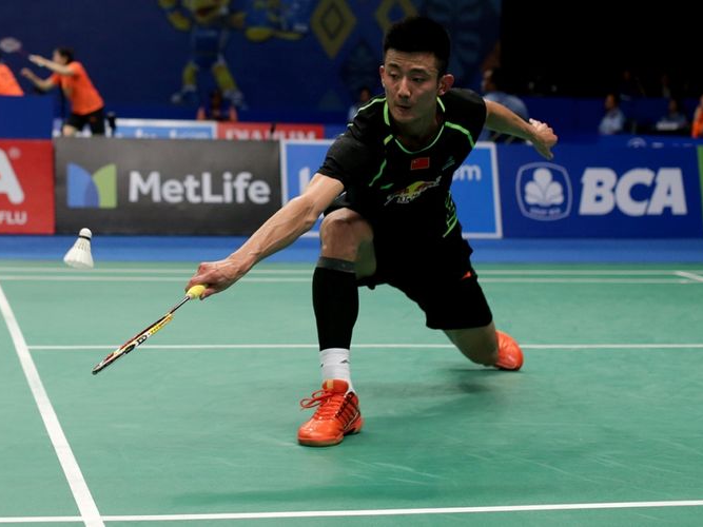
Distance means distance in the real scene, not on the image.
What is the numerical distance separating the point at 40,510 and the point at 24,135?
10.2 meters

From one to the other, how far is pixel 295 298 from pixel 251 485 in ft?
12.5

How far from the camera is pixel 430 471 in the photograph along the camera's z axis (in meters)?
3.56

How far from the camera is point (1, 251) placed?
30.7 feet

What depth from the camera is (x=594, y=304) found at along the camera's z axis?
7208 mm

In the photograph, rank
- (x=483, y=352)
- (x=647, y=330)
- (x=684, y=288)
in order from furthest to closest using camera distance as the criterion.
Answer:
1. (x=684, y=288)
2. (x=647, y=330)
3. (x=483, y=352)

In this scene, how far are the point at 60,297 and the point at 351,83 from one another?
1451cm

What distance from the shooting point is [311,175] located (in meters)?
10.2

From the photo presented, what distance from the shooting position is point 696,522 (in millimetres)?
3116

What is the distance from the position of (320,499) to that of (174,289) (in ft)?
14.4

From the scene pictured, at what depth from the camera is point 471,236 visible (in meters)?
10.3

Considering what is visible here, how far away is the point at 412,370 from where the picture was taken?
203 inches

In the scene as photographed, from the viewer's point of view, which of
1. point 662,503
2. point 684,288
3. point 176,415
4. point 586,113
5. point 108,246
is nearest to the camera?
point 662,503

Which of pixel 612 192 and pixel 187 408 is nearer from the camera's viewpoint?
pixel 187 408

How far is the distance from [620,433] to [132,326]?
2905 mm

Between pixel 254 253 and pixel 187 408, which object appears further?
pixel 187 408

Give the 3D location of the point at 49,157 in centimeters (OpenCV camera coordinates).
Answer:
(-252, -88, 988)

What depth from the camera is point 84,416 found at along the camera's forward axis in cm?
415

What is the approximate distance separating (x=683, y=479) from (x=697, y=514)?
36cm

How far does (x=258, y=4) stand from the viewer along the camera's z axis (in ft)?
67.5

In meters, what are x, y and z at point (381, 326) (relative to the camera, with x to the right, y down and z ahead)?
(0.16, 0.33, 6.29)

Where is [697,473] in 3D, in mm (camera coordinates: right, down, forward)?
(1042, 634, 3582)

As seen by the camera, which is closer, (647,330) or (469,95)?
(469,95)
